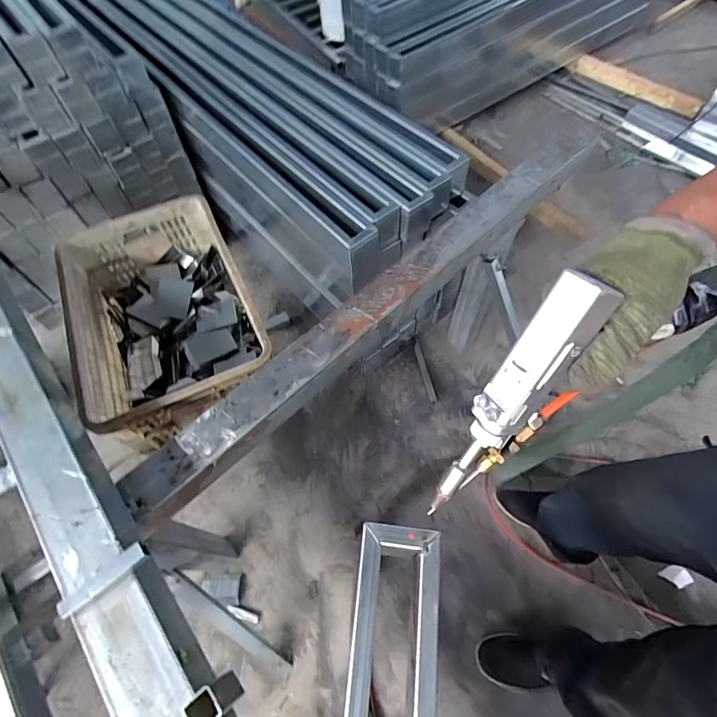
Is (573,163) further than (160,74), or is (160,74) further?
(160,74)

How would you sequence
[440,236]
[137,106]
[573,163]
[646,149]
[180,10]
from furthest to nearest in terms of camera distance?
[646,149]
[180,10]
[137,106]
[573,163]
[440,236]

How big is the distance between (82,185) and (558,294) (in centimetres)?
139.8

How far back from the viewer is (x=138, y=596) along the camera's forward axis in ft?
1.606

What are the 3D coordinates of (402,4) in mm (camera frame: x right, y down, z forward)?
(180, -1444, 1703)

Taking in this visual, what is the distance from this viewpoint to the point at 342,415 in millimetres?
1373

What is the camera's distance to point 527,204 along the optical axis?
0.996 metres

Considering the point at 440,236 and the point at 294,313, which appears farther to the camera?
the point at 294,313

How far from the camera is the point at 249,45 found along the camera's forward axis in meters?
1.291

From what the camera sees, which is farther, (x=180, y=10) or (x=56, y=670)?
(x=180, y=10)

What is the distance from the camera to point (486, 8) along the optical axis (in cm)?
170.2

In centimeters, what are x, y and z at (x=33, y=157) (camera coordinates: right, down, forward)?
(-86.5, -53.4, 109.9)

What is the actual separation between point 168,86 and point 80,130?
0.282 m

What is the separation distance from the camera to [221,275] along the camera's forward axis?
1.060 metres

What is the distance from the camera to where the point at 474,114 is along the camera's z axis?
202.5 centimetres

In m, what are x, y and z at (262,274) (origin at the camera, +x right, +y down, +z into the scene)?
(-0.396, -0.345, 1.710)

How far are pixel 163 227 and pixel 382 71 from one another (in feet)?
3.990

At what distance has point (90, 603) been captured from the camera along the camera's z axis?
477 millimetres

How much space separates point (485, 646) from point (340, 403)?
0.771 m

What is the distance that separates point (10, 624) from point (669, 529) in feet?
3.048

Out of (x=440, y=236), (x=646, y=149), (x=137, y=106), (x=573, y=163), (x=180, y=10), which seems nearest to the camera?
(x=440, y=236)

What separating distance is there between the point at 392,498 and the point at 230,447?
69.2 centimetres

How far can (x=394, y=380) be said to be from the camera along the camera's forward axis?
4.673 ft
